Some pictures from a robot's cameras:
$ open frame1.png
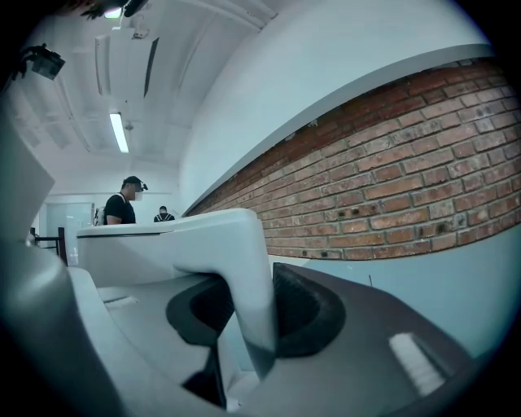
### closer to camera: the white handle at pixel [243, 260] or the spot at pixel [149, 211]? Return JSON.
{"value": "white handle at pixel [243, 260]"}

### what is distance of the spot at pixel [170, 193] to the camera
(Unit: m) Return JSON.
{"value_m": 3.12}

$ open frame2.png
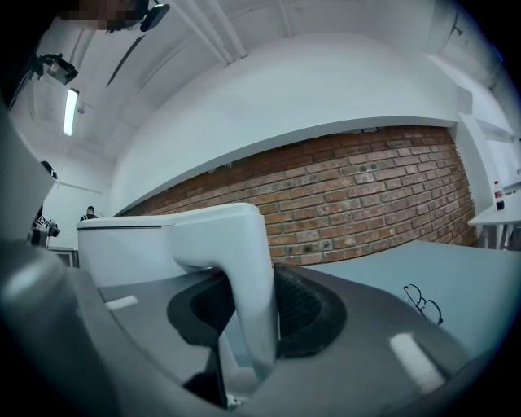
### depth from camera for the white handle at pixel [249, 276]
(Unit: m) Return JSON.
{"value_m": 0.07}

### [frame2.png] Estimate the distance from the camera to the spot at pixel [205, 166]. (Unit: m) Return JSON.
{"value_m": 0.77}

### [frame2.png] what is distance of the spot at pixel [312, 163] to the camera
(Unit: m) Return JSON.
{"value_m": 0.63}

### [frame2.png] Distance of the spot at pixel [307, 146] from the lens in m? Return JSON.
{"value_m": 0.65}

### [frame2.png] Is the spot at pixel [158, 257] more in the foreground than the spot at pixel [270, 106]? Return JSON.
{"value": true}

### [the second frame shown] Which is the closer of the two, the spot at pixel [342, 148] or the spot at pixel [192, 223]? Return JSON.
{"value": "spot at pixel [192, 223]"}

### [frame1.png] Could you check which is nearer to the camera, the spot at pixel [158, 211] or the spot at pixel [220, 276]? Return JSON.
{"value": "spot at pixel [220, 276]"}

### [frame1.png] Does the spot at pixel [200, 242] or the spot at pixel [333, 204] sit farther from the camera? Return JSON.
{"value": "spot at pixel [333, 204]"}

